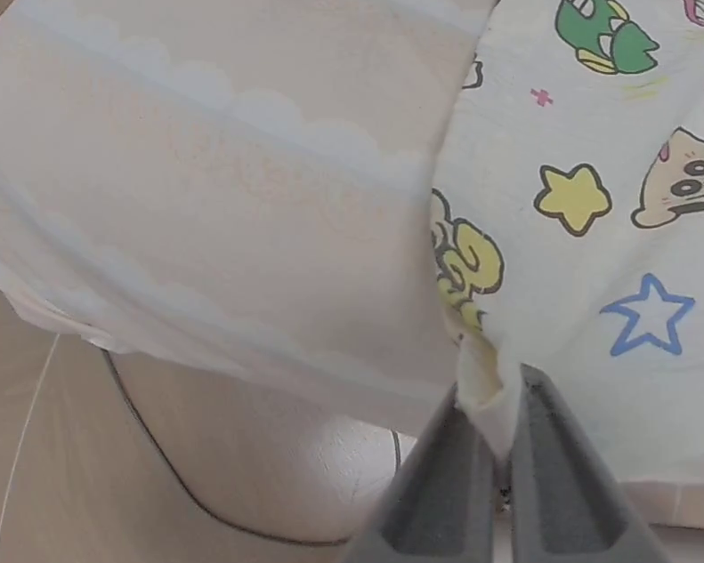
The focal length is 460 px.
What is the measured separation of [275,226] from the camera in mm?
153

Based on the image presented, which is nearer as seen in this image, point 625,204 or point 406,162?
point 625,204

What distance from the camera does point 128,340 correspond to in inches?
9.21

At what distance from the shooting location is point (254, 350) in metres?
0.18

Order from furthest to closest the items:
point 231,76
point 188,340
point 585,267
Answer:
point 188,340
point 231,76
point 585,267

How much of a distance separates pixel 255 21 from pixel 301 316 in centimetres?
11.1

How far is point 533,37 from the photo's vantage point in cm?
13.7

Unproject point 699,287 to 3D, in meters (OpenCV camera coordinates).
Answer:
(0.095, 0.008, 0.108)

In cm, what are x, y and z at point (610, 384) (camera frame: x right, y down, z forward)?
(5.9, 2.8, 10.2)

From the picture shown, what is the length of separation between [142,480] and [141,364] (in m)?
0.14

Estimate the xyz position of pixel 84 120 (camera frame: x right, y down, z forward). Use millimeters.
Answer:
(-103, -52, 165)

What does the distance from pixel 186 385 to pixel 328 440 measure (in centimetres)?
17.6

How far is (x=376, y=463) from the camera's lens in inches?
21.90

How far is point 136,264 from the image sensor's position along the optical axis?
0.17 metres

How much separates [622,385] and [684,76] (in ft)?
0.39

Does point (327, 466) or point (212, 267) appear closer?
point (212, 267)

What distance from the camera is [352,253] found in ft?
0.49

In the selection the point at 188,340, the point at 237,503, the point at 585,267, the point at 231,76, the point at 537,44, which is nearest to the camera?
the point at 585,267

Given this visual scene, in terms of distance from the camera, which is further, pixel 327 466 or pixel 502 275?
pixel 327 466

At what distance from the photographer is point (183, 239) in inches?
6.36

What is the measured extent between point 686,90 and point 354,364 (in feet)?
0.51

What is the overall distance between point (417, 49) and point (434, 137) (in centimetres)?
4.0

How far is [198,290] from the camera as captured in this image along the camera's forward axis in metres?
0.17
